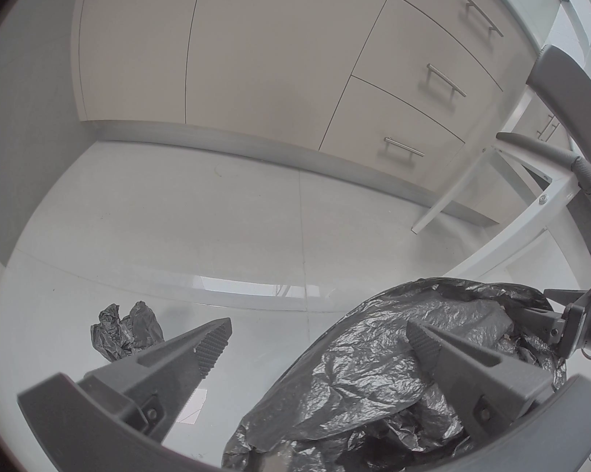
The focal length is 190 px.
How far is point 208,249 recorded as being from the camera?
37.1 cm

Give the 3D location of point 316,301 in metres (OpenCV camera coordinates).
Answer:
(0.040, 0.133, 0.366)

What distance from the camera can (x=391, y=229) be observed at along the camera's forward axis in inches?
22.53

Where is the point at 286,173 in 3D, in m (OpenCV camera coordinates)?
(-0.031, -0.203, 0.590)

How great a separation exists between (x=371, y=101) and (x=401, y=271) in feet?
1.525

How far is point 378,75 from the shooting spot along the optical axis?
1.073 ft

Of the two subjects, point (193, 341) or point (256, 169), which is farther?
point (256, 169)

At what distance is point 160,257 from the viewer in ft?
1.078

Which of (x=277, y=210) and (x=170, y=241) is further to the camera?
(x=277, y=210)

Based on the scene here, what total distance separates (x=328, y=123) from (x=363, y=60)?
7.06 inches

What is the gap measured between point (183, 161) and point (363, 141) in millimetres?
529

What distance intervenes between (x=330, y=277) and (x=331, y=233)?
0.411ft

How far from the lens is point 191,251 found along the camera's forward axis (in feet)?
1.170

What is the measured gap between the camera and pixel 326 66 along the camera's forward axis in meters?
0.325

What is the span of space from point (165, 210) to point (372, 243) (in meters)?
0.540

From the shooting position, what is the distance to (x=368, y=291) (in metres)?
0.412

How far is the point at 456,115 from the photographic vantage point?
0.365m

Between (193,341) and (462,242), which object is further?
(462,242)

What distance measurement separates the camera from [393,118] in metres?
0.413

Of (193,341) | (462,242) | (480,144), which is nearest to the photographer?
(193,341)

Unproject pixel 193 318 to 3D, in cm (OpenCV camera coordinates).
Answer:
(-17.5, 14.0, 28.7)

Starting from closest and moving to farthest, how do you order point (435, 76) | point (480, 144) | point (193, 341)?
1. point (193, 341)
2. point (435, 76)
3. point (480, 144)

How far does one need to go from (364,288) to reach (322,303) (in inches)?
4.51
